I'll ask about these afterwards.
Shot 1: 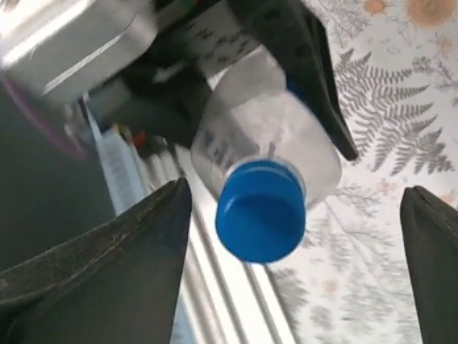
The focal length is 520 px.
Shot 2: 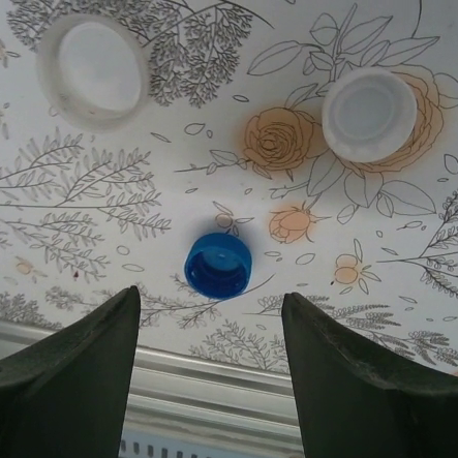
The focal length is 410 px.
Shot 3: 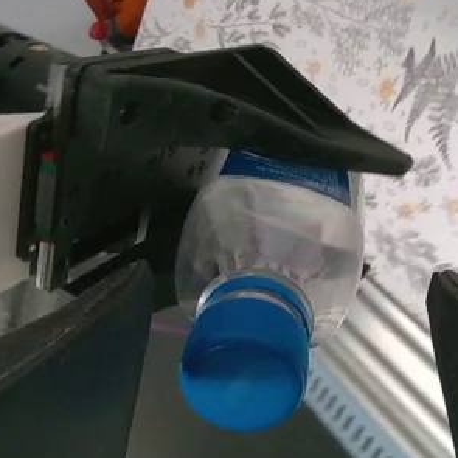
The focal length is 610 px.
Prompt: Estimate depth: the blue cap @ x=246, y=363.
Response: Close to 14 cm.

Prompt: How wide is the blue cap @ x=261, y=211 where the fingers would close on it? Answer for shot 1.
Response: 3 cm or so.

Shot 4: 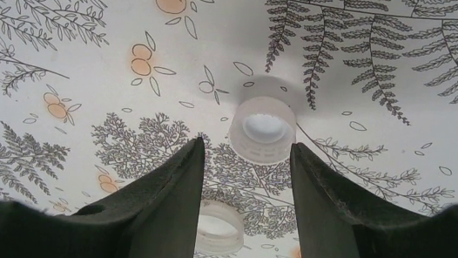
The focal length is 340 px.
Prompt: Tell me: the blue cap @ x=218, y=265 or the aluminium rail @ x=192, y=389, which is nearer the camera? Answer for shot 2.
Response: The blue cap is closer to the camera.

